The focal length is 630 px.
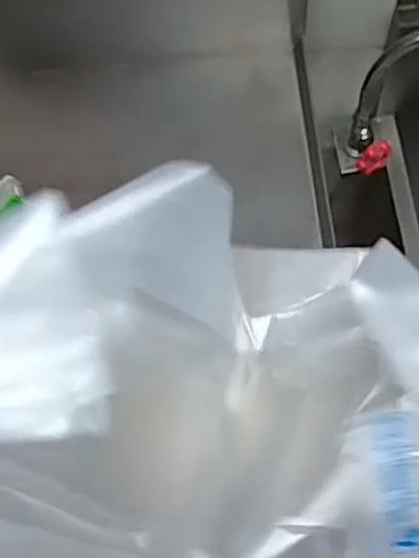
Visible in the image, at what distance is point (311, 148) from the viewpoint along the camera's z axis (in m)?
0.784

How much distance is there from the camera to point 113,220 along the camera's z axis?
348 mm

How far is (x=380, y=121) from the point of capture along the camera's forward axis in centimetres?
100.8

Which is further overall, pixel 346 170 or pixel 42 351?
pixel 346 170

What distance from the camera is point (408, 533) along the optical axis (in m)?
0.339

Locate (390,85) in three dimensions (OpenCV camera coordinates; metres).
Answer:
(0.258, -0.261, 0.958)

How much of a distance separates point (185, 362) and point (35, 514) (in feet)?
0.413

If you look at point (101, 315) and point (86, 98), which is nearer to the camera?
point (101, 315)

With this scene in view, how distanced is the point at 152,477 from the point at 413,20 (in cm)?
71.7

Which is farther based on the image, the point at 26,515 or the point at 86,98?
the point at 86,98

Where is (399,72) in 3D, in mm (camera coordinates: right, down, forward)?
(267, -275, 950)

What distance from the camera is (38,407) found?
0.322m

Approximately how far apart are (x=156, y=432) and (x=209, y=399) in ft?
0.138

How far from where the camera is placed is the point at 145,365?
377mm

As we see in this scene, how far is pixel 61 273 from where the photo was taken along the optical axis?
1.089 ft

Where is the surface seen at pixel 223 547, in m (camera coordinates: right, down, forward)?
(0.009, 0.183, 0.402)

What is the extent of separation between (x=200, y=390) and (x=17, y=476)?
0.405 feet

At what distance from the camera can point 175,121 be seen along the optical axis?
892mm

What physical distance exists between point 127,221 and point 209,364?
0.351 ft

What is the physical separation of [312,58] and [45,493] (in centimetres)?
72.6

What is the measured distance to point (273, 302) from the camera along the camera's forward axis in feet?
1.548
